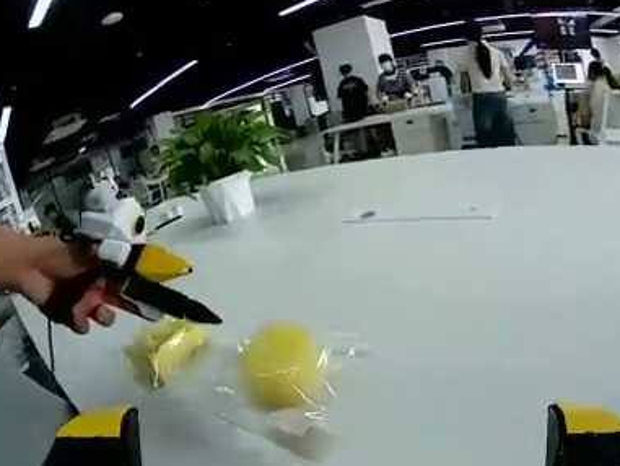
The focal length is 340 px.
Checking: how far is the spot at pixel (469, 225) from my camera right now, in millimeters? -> 529
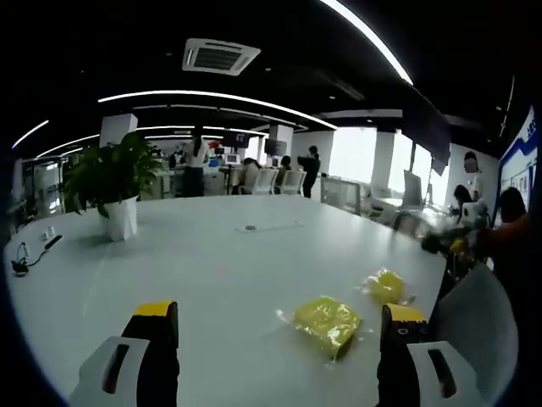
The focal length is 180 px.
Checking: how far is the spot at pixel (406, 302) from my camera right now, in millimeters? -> 286
